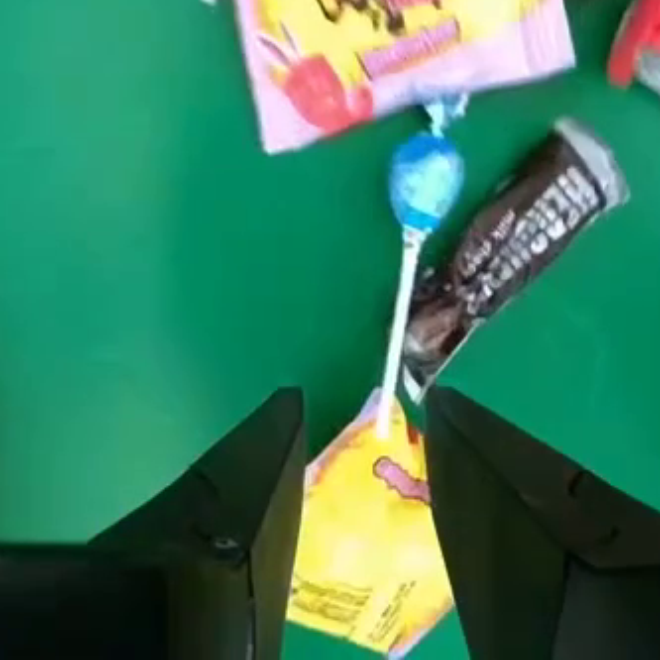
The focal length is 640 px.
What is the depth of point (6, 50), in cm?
16.4
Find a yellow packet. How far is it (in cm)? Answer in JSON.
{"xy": [371, 597], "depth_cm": 17.7}
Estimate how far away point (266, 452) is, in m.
0.080
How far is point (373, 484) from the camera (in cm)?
16.8
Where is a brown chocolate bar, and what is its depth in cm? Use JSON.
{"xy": [565, 185], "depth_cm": 17.6}
